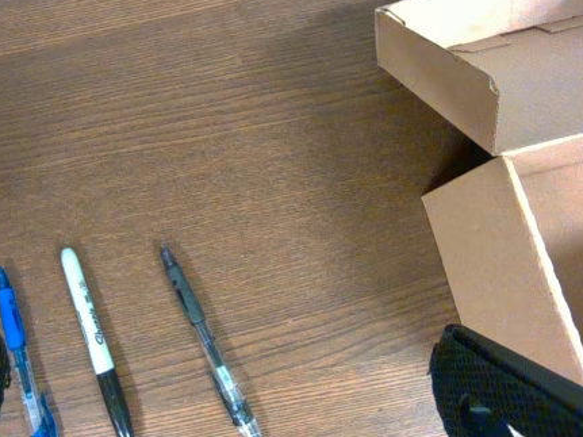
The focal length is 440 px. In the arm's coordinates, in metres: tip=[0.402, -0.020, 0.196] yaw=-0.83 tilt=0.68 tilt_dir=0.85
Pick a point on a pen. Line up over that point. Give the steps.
Pen: at (95, 337)
Going straight down, the gripper lands at: (252, 310)
Error right in the image ≈ -0.103 m
Error up in the image ≈ -0.017 m
Image right, in the arm's axes = (cos(yaw), sin(yaw)) = (cos(-0.83), sin(-0.83)) = (0.675, -0.738)
Image up, in the arm's axes = (-sin(yaw), cos(yaw)) = (0.738, 0.675)
Move = error right · image right + error up · image up = -0.103 · (0.675, -0.738) + (-0.017) · (0.738, 0.675) = (-0.082, 0.065) m
New position = tip + move = (0.402, -0.020) + (-0.082, 0.065) = (0.320, 0.045) m
Distance to move = √((-0.082)² + 0.065²) = 0.105 m
Lined up before the move (within 0.02 m)? 0.105 ≥ 0.02, so no
